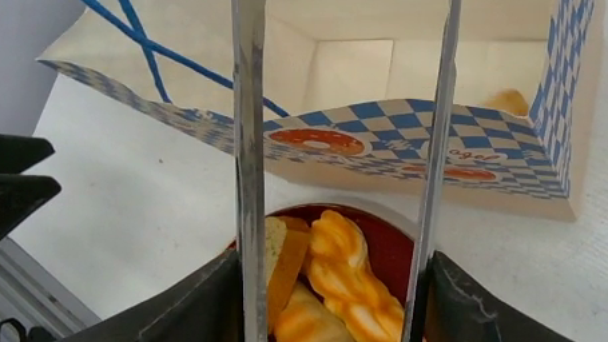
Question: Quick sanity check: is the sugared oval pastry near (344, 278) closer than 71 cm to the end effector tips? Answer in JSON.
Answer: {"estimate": true}

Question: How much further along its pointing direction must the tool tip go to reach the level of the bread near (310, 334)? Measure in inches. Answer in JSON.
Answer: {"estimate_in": 4.6}

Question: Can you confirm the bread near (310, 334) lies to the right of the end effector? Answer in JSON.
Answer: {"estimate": false}

